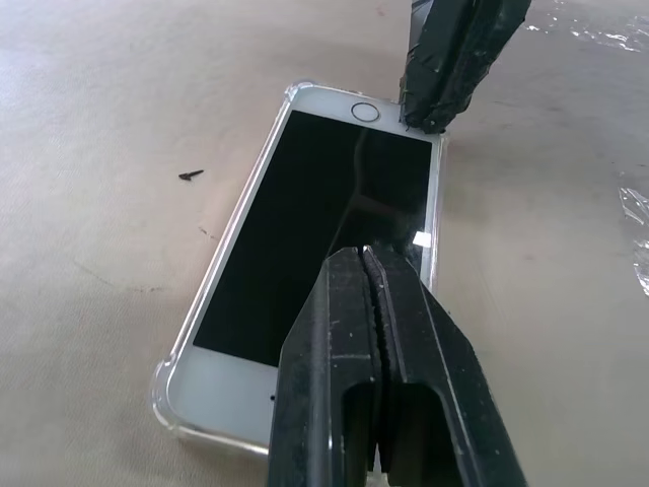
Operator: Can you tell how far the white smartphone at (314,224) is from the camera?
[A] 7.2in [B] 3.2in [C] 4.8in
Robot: C
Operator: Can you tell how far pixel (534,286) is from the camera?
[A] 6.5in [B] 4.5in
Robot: B
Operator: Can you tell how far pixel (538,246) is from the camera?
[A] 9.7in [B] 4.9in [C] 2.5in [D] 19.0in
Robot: B
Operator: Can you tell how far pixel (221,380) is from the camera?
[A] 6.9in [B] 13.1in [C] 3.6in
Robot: C
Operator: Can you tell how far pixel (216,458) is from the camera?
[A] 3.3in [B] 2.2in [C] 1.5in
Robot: A
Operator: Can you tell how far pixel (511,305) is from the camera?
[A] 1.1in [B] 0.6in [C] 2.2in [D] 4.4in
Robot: D
